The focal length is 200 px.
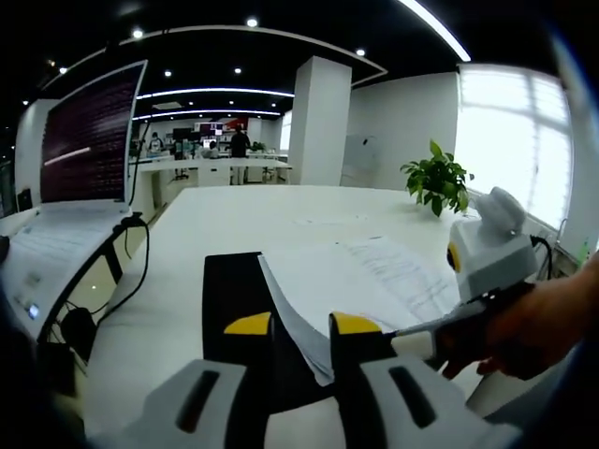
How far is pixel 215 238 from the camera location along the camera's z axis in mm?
450

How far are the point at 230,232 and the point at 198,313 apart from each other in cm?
28.4

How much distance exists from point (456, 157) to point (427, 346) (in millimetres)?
2731

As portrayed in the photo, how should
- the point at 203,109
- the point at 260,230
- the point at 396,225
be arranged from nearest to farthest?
the point at 260,230
the point at 396,225
the point at 203,109

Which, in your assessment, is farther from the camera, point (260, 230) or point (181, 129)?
point (181, 129)

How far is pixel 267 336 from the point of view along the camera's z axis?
0.263 ft

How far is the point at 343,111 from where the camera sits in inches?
107.31

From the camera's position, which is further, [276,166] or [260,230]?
[276,166]

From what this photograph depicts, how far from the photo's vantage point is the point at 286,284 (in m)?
0.321

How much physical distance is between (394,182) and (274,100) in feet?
16.267

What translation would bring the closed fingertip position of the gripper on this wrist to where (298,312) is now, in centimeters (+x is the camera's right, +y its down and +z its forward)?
(-0.9, 6.8, 14.8)

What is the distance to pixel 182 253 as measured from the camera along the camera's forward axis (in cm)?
36.9

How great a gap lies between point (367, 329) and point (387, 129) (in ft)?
11.389

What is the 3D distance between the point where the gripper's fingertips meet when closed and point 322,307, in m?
0.174

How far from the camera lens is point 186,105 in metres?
4.639

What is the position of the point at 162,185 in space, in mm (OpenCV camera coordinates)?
(-2231, -625, 2548)

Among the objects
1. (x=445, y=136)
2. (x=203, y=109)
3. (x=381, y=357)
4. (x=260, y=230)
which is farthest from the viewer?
(x=203, y=109)

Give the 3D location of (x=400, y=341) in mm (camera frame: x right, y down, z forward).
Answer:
(67, 79, 104)

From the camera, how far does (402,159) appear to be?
2.602 metres

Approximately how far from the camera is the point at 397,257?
42.2 centimetres

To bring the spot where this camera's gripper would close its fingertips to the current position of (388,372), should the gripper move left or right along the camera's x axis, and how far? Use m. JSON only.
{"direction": "right", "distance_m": 0.028}

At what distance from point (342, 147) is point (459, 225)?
3.175 m

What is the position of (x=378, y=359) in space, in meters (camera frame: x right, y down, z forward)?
(0.031, 0.055, 0.062)

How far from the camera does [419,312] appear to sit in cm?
25.1

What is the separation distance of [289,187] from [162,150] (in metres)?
5.503

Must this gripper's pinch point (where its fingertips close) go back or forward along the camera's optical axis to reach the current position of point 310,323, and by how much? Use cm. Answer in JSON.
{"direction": "forward", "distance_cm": 13.0}
